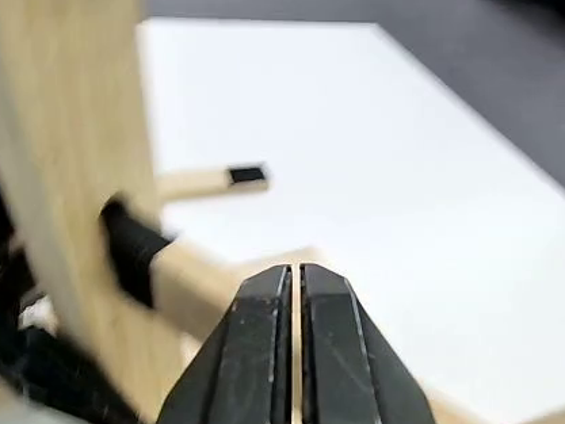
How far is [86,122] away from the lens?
0.378 feet

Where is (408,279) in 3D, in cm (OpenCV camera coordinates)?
(9.6, 5.2, 30.5)

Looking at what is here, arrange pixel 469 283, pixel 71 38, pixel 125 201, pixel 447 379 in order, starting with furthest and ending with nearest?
pixel 469 283, pixel 447 379, pixel 125 201, pixel 71 38

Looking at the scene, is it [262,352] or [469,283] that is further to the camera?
[469,283]

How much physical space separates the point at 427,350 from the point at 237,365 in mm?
234

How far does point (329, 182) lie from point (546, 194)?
22.6 centimetres

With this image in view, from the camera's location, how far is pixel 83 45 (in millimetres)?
110

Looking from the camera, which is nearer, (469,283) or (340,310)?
(340,310)

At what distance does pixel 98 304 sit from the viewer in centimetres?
13.1

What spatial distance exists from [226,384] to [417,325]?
24.3 cm

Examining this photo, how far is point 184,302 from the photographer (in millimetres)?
122

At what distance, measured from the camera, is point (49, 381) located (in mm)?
132

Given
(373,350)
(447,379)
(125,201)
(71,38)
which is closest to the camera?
(373,350)

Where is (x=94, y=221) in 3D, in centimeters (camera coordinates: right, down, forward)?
(-5.5, 0.3, 12.4)

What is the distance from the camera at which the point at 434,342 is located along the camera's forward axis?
267 mm

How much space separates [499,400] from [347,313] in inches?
9.05

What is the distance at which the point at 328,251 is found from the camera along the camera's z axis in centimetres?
31.7

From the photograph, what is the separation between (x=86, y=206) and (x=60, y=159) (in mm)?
17

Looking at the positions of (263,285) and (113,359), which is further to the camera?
(113,359)

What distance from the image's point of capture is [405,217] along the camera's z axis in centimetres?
36.0

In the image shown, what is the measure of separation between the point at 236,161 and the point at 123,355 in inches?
10.13

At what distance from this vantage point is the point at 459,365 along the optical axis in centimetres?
25.6

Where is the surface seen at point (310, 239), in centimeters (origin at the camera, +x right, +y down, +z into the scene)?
(2.3, 2.2, 32.4)
